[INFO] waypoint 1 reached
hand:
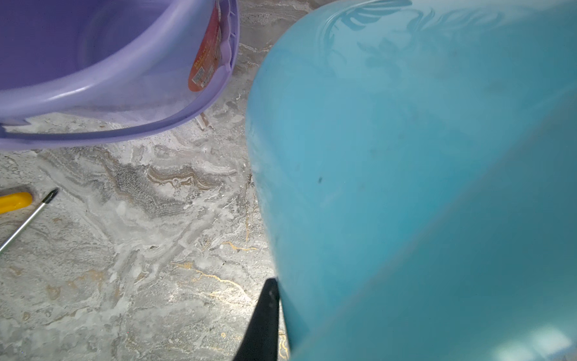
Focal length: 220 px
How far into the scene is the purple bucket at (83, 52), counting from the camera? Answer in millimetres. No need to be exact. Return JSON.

{"estimate_mm": 240}

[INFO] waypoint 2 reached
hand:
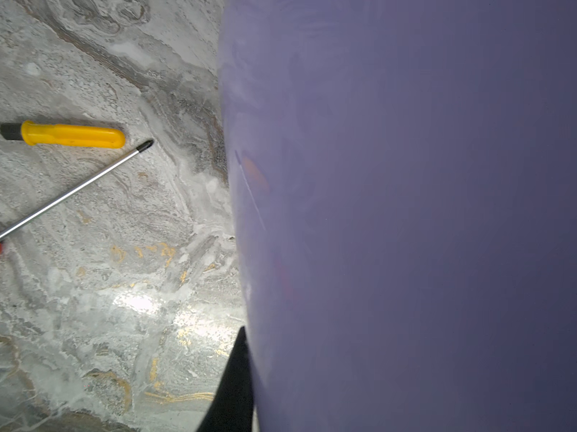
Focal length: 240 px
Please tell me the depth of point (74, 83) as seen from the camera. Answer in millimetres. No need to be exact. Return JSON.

{"estimate_mm": 181}

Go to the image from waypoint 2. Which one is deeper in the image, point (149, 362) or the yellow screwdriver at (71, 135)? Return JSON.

{"estimate": "point (149, 362)"}

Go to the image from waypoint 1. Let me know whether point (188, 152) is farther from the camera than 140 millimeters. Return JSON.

{"estimate": true}

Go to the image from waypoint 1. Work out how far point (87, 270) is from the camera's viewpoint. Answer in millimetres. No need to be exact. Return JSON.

{"estimate_mm": 250}

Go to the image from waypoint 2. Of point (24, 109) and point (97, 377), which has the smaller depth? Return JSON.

{"estimate": "point (24, 109)"}

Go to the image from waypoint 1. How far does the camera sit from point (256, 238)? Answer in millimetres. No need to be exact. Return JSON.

{"estimate_mm": 278}

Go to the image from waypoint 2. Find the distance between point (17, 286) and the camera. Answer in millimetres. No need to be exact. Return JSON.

{"estimate_mm": 183}

